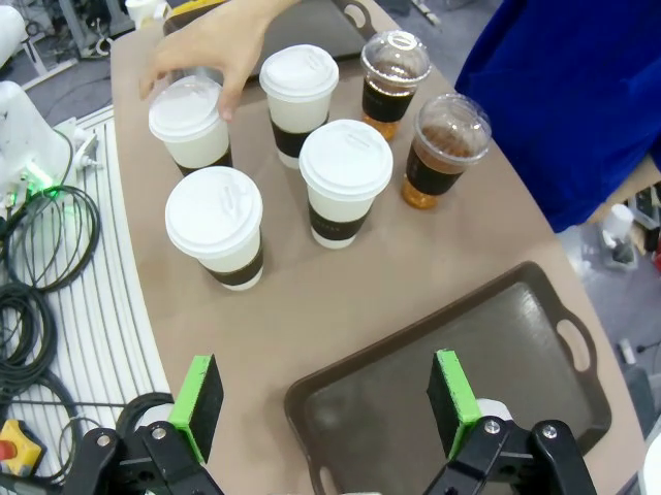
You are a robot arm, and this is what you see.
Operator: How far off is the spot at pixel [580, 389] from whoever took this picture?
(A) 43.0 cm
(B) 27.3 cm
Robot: A
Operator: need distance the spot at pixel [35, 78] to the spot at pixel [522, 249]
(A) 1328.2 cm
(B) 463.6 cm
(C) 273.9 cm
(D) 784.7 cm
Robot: C
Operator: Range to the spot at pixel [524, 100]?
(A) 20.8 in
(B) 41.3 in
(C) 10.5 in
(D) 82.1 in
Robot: A
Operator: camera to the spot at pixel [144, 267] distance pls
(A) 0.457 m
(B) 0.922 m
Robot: A
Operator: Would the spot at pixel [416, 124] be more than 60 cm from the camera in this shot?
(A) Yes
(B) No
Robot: B
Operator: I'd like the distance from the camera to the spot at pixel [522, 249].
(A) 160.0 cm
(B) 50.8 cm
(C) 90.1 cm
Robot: B
